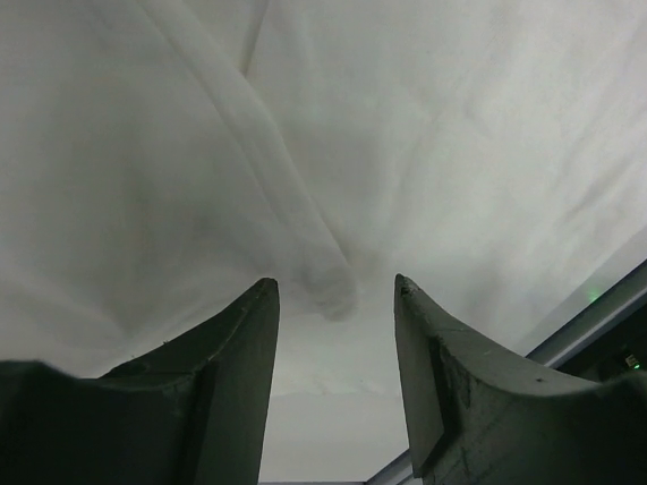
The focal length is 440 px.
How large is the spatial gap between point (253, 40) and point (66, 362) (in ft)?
0.557

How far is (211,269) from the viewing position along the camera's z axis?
0.509 feet

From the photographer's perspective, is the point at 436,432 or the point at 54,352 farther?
the point at 54,352

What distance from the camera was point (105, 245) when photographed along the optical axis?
0.467ft

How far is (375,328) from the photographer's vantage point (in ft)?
0.655

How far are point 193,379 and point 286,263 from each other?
93mm

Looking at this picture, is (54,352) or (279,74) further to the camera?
(54,352)

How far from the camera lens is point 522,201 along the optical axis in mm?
147

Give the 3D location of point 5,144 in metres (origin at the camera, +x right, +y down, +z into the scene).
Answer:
(-0.081, -0.025, 0.113)

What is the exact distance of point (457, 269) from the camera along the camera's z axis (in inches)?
6.77

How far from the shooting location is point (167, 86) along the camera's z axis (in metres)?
0.105

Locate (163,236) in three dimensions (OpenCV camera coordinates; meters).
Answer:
(-0.051, -0.002, 0.141)

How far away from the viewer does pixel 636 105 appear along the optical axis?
123 mm

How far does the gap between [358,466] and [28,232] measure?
0.320 metres

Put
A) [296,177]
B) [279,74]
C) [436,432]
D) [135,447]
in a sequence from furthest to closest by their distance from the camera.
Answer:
[296,177]
[279,74]
[436,432]
[135,447]

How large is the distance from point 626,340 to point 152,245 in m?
0.230

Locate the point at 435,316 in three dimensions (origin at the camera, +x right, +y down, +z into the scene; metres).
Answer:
(0.027, 0.018, 0.105)

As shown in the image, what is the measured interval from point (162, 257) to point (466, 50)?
0.111 meters

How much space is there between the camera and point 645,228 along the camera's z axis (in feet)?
0.543

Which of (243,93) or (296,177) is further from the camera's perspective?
(296,177)

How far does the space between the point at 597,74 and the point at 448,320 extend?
3.06 inches

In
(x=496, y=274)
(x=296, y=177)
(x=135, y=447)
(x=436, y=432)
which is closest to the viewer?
(x=135, y=447)

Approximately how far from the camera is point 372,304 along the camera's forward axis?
185 millimetres
